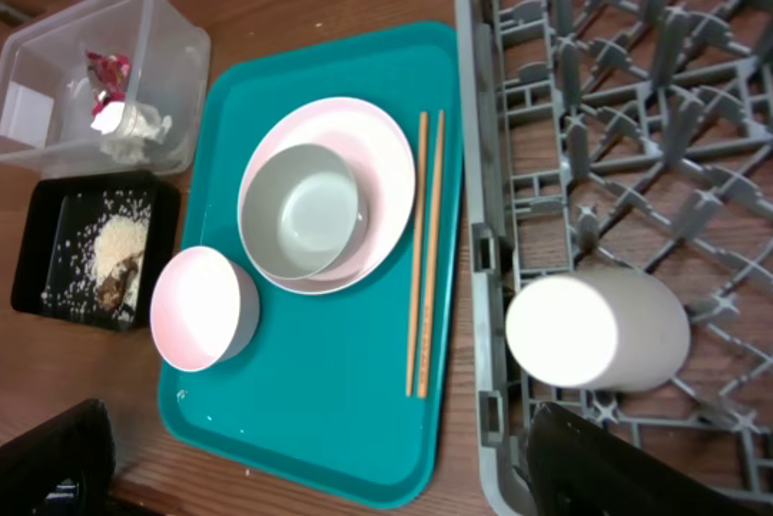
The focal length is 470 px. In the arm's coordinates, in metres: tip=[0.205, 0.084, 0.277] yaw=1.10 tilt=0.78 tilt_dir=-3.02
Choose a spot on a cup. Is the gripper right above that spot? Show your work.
Cup: at (597, 321)
Going straight down, the gripper lands at: (484, 378)
Offset right in the picture ≈ 0.055 m
Offset up in the picture ≈ 0.028 m
Picture right, in the arm's axes = (cos(yaw), sin(yaw)) = (cos(1.10), sin(1.10)) = (0.454, 0.891)
Picture up, in the arm's axes = (-sin(yaw), cos(yaw)) = (-0.891, 0.454)
Move = offset right × picture right + offset up × picture up = 0.055 × (0.454, 0.891) + 0.028 × (-0.891, 0.454) = (0.000, 0.062) m
Target = tip + move = (0.205, 0.084) + (0.000, 0.062) = (0.205, 0.146) m
Length of the move = √(0.000² + 0.062²) = 0.062 m
Lined up (within 0.02 m)? 0.062 ≥ 0.02, so no
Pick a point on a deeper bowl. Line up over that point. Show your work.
Deeper bowl: at (304, 205)
Going straight down, the gripper lands at: (484, 378)
Offset right in the picture ≈ -0.175 m
Offset up in the picture ≈ 0.151 m
Picture right, in the arm's axes = (cos(yaw), sin(yaw)) = (cos(1.10), sin(1.10)) = (0.454, 0.891)
Picture up, in the arm's axes = (-sin(yaw), cos(yaw)) = (-0.891, 0.454)
Move = offset right × picture right + offset up × picture up = -0.175 × (0.454, 0.891) + 0.151 × (-0.891, 0.454) = (-0.214, -0.087) m
Target = tip + move = (0.205, 0.084) + (-0.214, -0.087) = (-0.009, -0.003) m
Length of the move = √((-0.214)² + (-0.087)²) = 0.231 m
Lined up before the move (within 0.02 m)? 0.231 ≥ 0.02, so no
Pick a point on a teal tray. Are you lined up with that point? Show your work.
Teal tray: at (301, 409)
Going straight down, the gripper lands at: (484, 378)
Offset right in the picture ≈ -0.180 m
Offset up in the picture ≈ -0.038 m
Picture right, in the arm's axes = (cos(yaw), sin(yaw)) = (cos(1.10), sin(1.10)) = (0.454, 0.891)
Picture up, in the arm's axes = (-sin(yaw), cos(yaw)) = (-0.891, 0.454)
Move = offset right × picture right + offset up × picture up = -0.180 × (0.454, 0.891) + (-0.038) × (-0.891, 0.454) = (-0.048, -0.178) m
Target = tip + move = (0.205, 0.084) + (-0.048, -0.178) = (0.157, -0.094) m
Length of the move = √((-0.048)² + (-0.178)²) = 0.184 m
Lined up (within 0.02 m)? 0.184 ≥ 0.02, so no
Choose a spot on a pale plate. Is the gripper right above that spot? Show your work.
Pale plate: at (339, 122)
Going straight down, the gripper lands at: (484, 378)
Offset right in the picture ≈ -0.133 m
Offset up in the picture ≈ 0.224 m
Picture right, in the arm's axes = (cos(yaw), sin(yaw)) = (cos(1.10), sin(1.10)) = (0.454, 0.891)
Picture up, in the arm's axes = (-sin(yaw), cos(yaw)) = (-0.891, 0.454)
Move = offset right × picture right + offset up × picture up = -0.133 × (0.454, 0.891) + 0.224 × (-0.891, 0.454) = (-0.260, -0.017) m
Target = tip + move = (0.205, 0.084) + (-0.260, -0.017) = (-0.055, 0.067) m
Length of the move = √((-0.260)² + (-0.017)²) = 0.261 m
Lined up (within 0.02 m)? 0.261 ≥ 0.02, so no
